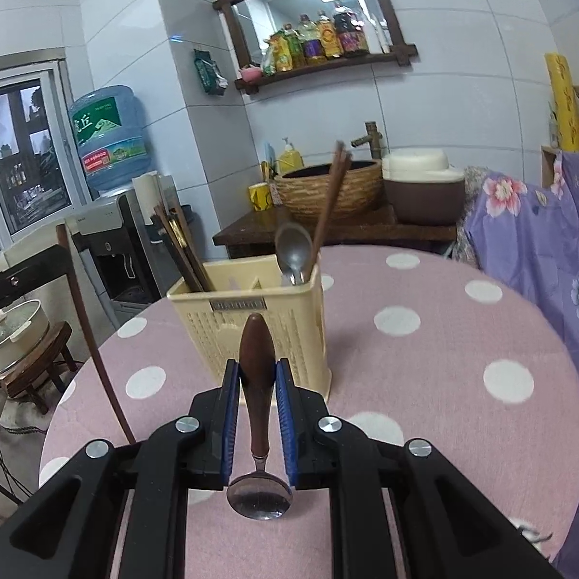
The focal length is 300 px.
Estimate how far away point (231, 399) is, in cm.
9.4
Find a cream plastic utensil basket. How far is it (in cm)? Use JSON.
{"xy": [203, 310], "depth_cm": 27.1}
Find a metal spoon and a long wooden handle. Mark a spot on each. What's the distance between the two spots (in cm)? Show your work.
Metal spoon: pixel (292, 239), depth ≈ 27.2 cm
Long wooden handle: pixel (62, 234), depth ≈ 15.1 cm
Offset in the image plane ≈ 15.3 cm
Depth offset = 27.2 - 15.1 = 12.1 cm
Total distance = √(offset in the image plane² + depth offset²) = √(15.3² + 12.1²) = 19.5 cm
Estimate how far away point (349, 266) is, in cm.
57.6
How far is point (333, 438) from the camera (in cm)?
7.2
